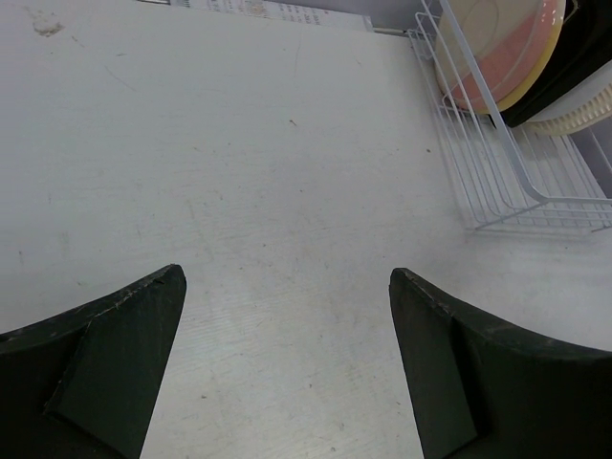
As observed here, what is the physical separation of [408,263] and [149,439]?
0.311 meters

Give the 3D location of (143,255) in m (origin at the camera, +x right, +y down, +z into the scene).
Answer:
(-0.135, 0.020, 0.326)

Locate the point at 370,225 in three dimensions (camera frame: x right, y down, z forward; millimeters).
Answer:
(83, -9, 436)

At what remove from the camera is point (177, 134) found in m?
0.384

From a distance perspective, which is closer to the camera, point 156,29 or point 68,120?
point 68,120

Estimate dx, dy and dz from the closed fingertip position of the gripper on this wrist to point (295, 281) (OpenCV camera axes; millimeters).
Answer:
(3, 31, 223)

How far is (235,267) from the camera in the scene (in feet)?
1.162

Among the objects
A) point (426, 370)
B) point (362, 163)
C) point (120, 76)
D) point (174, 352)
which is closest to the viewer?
point (426, 370)

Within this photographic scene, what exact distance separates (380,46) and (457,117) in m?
0.167

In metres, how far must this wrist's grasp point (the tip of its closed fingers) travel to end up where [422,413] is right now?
0.068

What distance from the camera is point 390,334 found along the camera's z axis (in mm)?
392

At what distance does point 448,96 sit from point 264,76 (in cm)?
28.3

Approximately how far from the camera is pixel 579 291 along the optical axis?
1.773 ft

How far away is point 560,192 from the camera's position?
0.622 metres

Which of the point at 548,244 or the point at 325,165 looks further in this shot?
the point at 548,244

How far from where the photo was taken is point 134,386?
4.22 inches

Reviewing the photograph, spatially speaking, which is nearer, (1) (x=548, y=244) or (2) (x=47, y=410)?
(2) (x=47, y=410)

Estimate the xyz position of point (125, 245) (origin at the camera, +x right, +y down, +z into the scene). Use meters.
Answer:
(-0.150, 0.011, 0.323)

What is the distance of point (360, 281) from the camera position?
1.319ft

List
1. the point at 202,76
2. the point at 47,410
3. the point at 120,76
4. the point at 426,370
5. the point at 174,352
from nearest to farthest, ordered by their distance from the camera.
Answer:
the point at 47,410 → the point at 426,370 → the point at 174,352 → the point at 120,76 → the point at 202,76

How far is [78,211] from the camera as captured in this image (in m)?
0.318

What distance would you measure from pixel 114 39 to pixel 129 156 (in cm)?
14.5

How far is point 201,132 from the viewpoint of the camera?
396mm

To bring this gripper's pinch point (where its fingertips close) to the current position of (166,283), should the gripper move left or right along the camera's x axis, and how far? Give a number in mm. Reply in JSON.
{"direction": "left", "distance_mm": 41}

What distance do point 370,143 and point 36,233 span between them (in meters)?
0.376

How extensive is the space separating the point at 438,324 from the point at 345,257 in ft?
1.018

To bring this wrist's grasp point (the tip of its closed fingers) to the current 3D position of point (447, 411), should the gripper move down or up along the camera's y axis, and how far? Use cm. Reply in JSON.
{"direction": "down", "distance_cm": 2.7}
